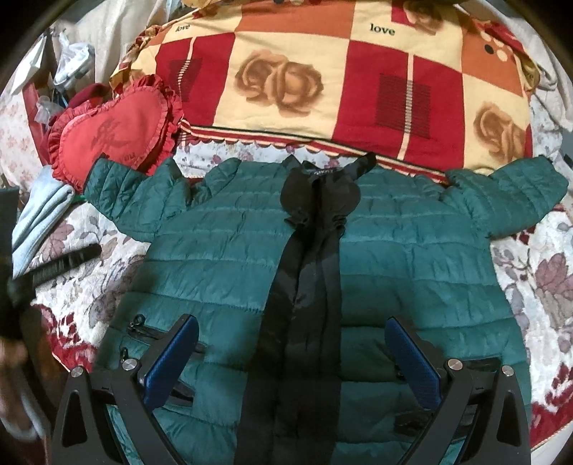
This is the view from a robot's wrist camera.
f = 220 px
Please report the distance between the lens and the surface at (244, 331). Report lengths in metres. 0.169 m
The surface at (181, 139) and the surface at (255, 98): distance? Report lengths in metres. 0.213 m
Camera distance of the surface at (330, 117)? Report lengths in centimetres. 36.7 cm
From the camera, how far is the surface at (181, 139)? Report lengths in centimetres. 45.6 cm
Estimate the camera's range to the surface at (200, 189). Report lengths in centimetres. 36.5 cm
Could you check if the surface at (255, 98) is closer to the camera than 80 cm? yep
